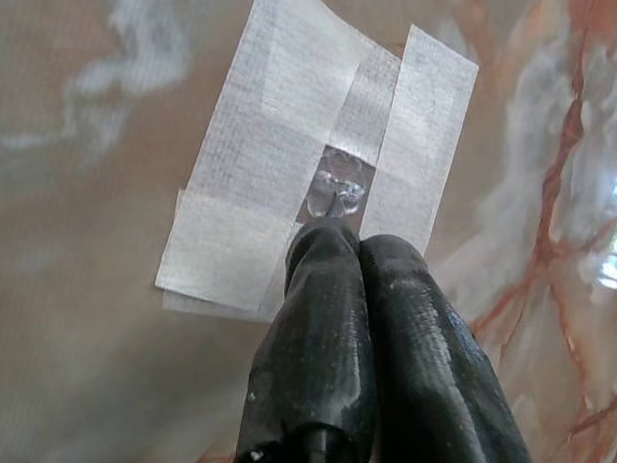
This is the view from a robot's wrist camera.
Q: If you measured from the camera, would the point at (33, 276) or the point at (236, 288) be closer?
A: the point at (33, 276)
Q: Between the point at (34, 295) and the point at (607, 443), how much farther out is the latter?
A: 19.0 cm
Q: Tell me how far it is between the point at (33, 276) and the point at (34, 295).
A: 0.5 cm
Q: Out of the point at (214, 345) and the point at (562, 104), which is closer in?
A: the point at (214, 345)
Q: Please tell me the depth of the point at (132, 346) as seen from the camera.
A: 12.2 cm
